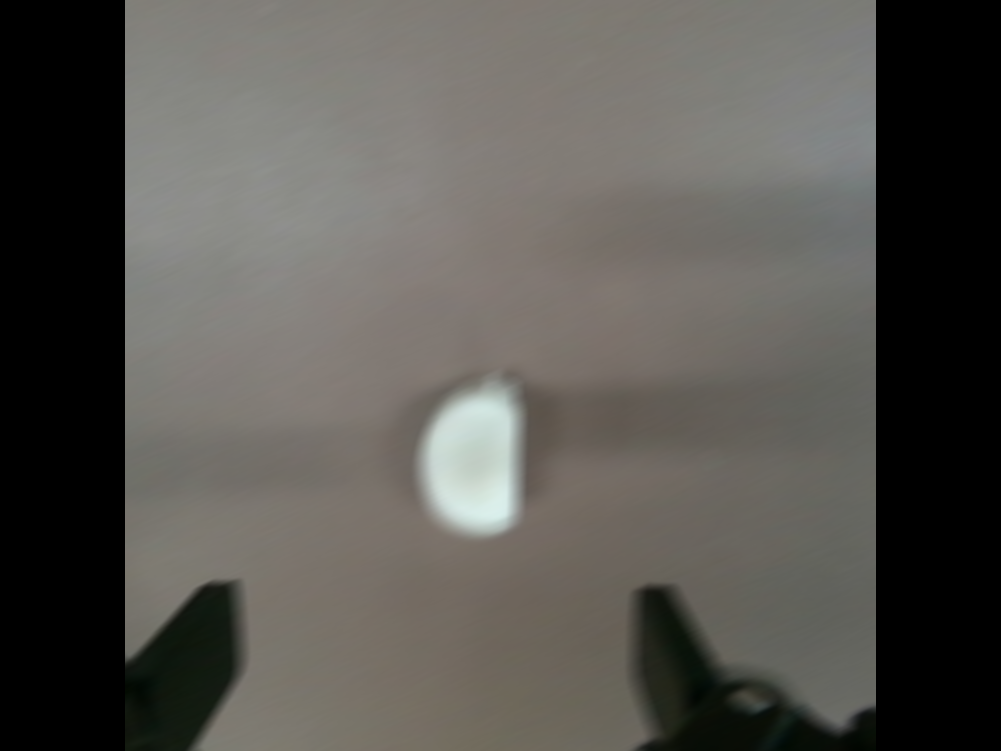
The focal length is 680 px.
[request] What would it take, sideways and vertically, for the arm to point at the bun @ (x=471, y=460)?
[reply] The move is 0.006 m right and 0.010 m up.
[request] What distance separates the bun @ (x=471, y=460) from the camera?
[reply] I'd say 0.302 m.
